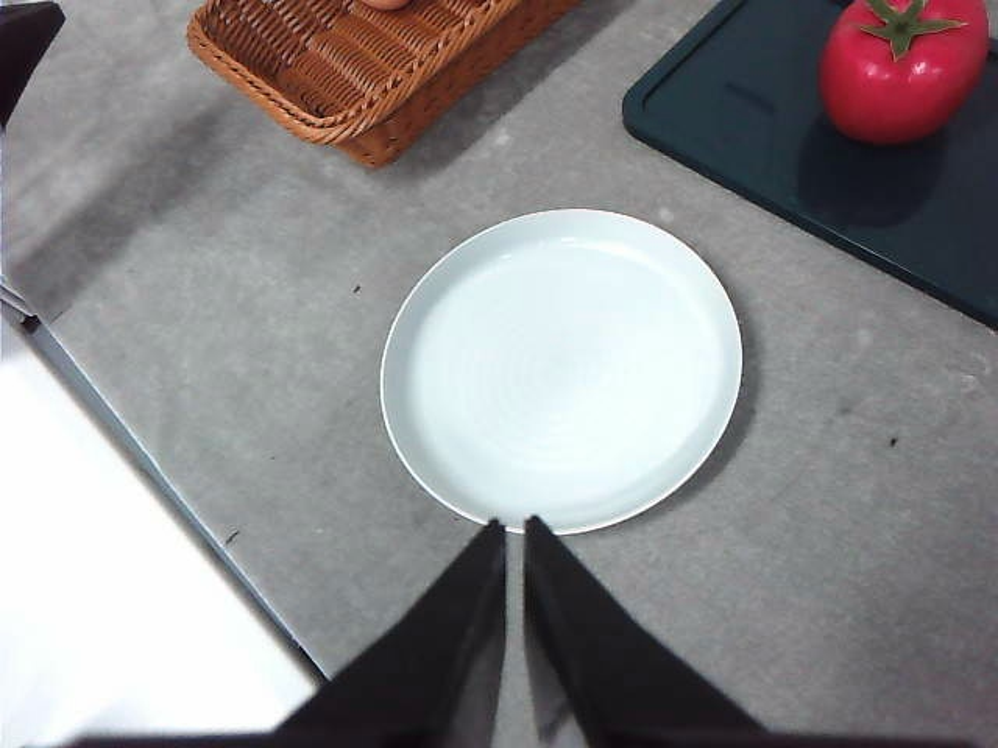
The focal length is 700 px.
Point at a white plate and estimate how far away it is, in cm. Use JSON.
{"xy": [563, 368], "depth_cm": 36.9}
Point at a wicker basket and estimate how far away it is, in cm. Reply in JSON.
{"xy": [367, 56], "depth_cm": 50.7}
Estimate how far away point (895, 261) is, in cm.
35.2
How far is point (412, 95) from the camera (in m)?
0.41
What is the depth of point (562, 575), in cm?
9.8
